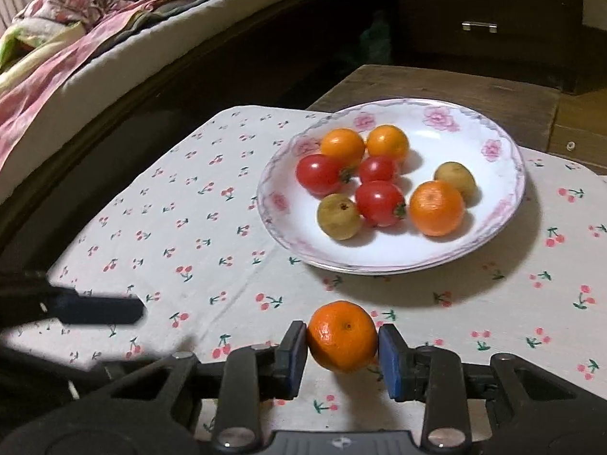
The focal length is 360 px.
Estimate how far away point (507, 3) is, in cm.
67.9
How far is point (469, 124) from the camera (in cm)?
26.1
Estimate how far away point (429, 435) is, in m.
0.06
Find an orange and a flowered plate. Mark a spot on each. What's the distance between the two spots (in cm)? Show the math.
Orange: at (341, 331), depth ≈ 14.0 cm
Flowered plate: at (443, 131), depth ≈ 27.9 cm
Offset in the image plane ≈ 15.5 cm
Depth offset = 27.9 − 14.0 = 13.9 cm
Straight-line distance = √(offset in the image plane² + depth offset²) = √(15.5² + 13.9²) = 20.8 cm
